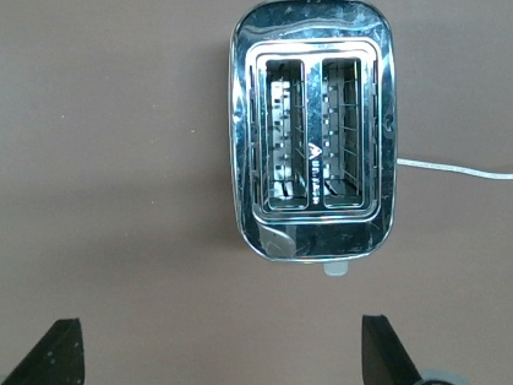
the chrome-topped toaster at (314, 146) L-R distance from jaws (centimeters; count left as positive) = -7.0
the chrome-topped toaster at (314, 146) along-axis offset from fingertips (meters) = 0.291
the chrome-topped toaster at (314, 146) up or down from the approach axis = up
